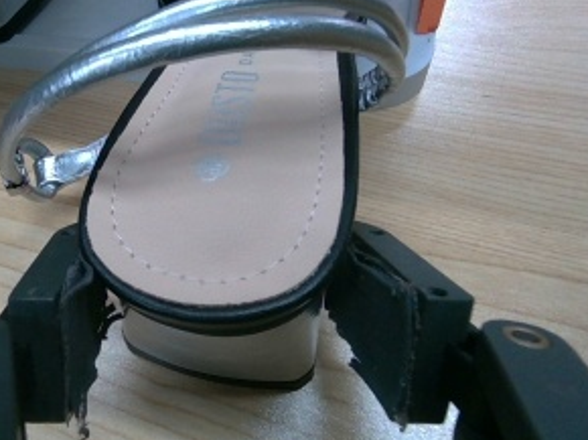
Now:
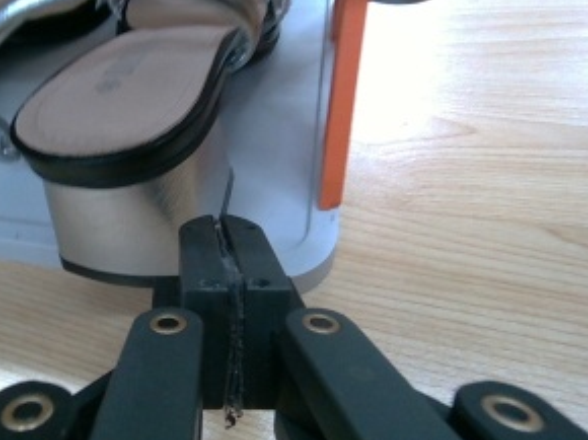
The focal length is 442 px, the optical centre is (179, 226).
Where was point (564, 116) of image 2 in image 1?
out of view
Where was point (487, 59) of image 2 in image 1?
out of view
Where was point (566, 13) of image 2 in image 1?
out of view
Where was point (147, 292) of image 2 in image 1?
hidden
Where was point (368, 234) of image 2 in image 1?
[458, 63]
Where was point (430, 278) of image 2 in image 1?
[517, 96]
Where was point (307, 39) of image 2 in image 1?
out of view
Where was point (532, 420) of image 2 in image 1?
on the gripper
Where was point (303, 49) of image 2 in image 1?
out of view
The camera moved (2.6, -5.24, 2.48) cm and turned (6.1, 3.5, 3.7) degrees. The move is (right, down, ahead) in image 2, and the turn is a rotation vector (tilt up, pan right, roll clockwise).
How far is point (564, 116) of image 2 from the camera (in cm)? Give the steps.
In image 1: out of view, so can't triangulate
Estimated depth ≈ 17.5 cm
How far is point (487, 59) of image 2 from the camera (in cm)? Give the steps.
In image 1: out of view, so can't triangulate
Estimated depth ≈ 20.4 cm
